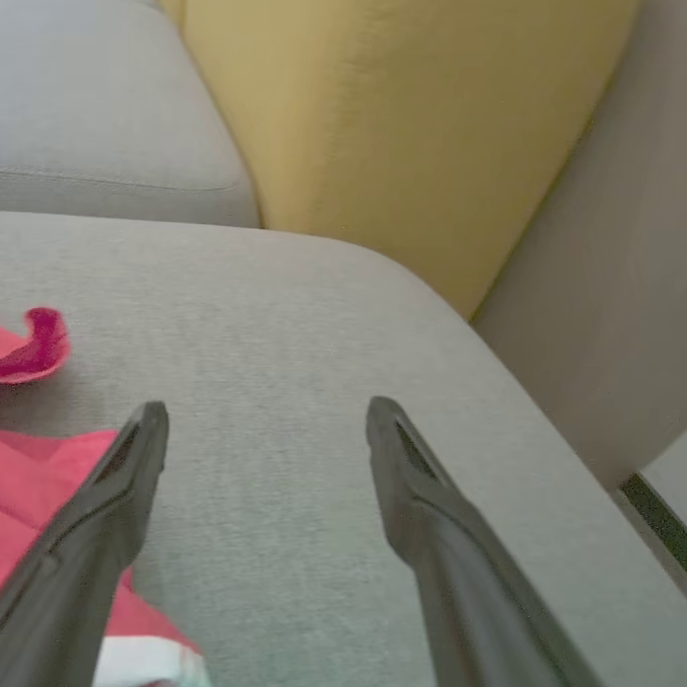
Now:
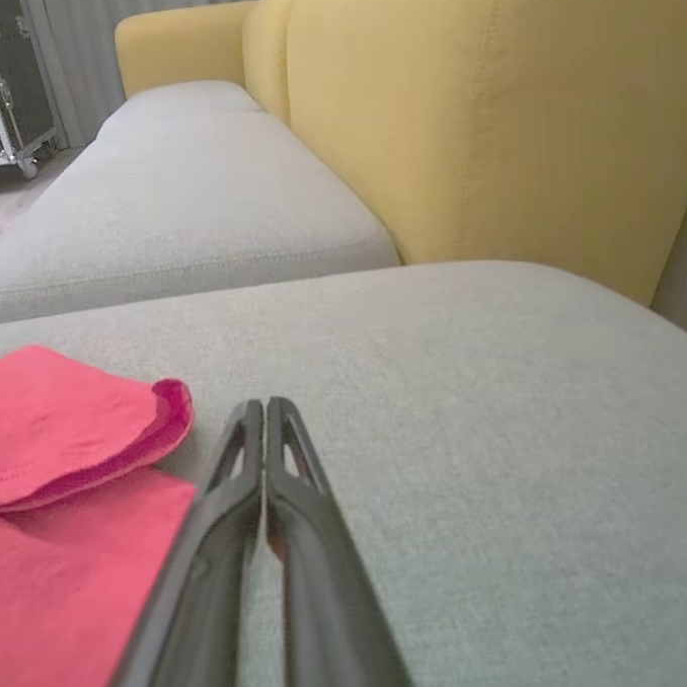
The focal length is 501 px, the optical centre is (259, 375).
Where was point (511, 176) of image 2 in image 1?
[377, 155]
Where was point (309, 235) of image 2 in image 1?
[162, 167]
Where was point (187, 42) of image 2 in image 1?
out of view
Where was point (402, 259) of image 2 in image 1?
[261, 218]
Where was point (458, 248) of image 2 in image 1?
[315, 219]
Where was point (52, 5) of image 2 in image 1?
out of view
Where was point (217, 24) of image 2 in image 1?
out of view
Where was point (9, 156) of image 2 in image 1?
out of view
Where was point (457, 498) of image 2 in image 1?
[214, 525]
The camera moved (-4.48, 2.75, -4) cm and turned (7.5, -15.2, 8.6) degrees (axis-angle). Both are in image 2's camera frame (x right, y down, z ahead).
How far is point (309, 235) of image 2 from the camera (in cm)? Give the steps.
In image 1: (162, 167)
Lens distortion: small
With the camera's turn undone = (162, 167) rotated by (-7.5, 15.2, -8.6) degrees = (274, 250)
Disparity in x = 274 - 309 = -35 px
Pixels from centre = 274 - 259 = 15 px
Depth = (focal length · move right - pixels from centre · move ahead) / disparity = (501 · (-4.48) - 15 · (-4)) / (-35) = (-2244.48 - (-60)) / (-35) = -2184.48 / (-35) = 62.4 cm
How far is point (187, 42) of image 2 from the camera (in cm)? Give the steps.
In image 1: out of view, so can't triangulate
Depth ≈ 231.5 cm
